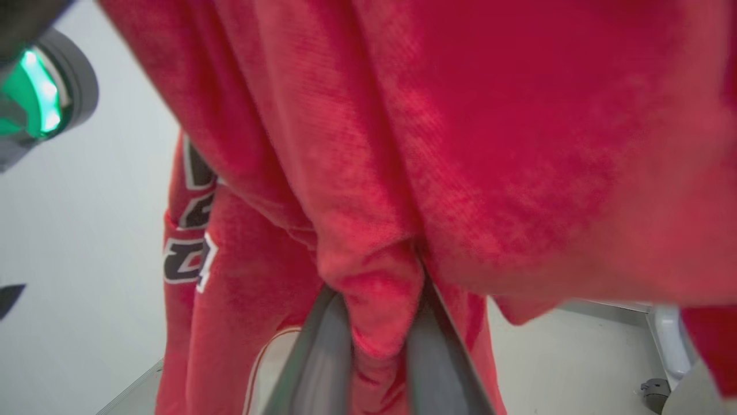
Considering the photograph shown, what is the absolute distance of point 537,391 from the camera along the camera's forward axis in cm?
49.8

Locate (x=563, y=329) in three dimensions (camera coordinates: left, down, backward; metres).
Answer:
(-0.427, 0.272, -0.606)

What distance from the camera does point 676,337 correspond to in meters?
0.488

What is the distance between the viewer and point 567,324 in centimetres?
61.8

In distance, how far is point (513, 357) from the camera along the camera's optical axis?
56.8 cm

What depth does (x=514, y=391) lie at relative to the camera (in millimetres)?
505

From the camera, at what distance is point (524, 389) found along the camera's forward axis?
1.662 ft

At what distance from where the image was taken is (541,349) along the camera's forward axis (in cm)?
57.2

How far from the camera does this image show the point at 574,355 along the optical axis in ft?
1.802

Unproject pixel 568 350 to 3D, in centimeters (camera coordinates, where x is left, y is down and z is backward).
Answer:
(-40.8, 29.6, -56.2)

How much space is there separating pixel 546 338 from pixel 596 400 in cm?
13.6
